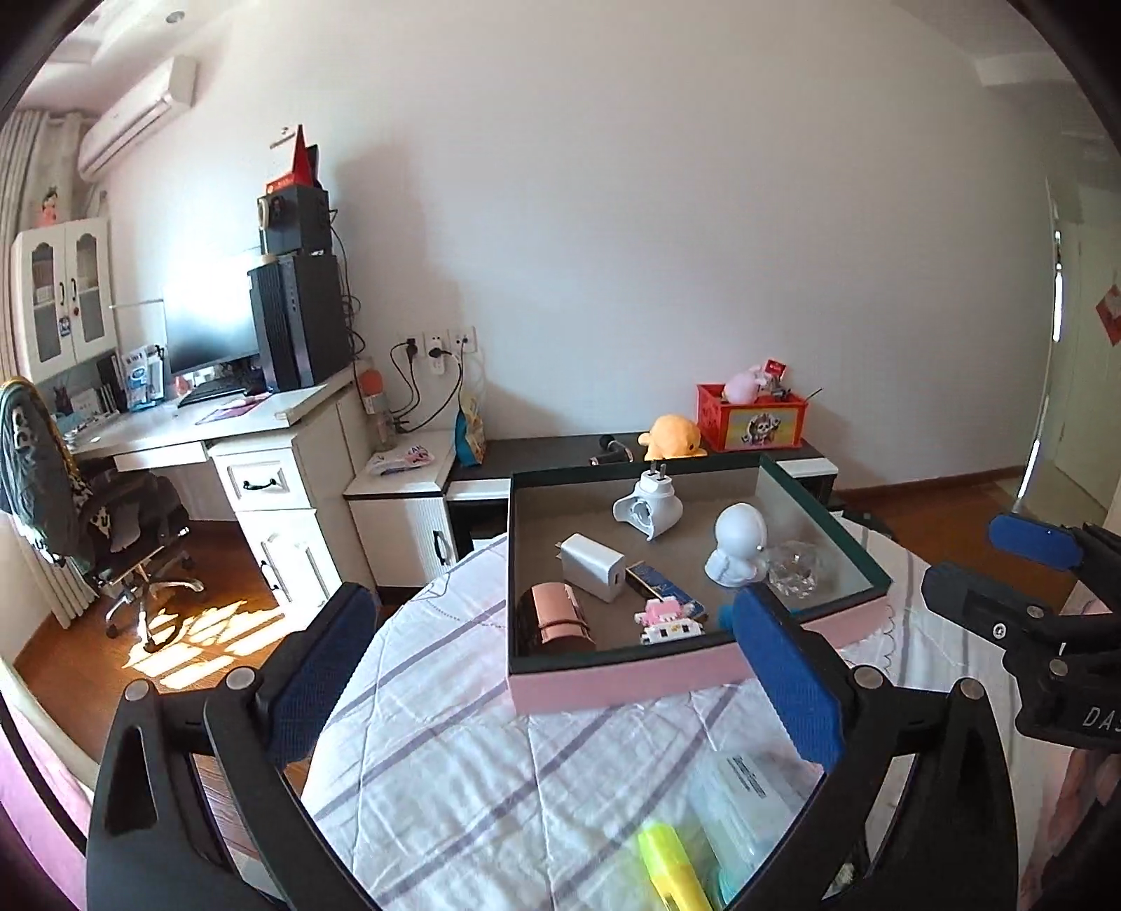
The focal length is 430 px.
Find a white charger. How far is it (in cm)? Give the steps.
Location: (593, 566)
Endpoints: (560, 551), (624, 583)
Size in the image = sqrt((624 - 560)^2 + (583 - 551)^2) = 72 px
Real size: about 5.9 cm
Depth = focal length * real size / size in the image = 430 * 5.9 / 72 = 35.2 cm
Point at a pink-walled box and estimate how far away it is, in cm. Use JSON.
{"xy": [631, 684], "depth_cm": 24.0}
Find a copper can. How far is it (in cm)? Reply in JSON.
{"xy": [554, 621], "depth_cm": 26.6}
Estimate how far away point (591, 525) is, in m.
0.43
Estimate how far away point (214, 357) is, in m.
1.15
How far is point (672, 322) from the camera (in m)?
1.32
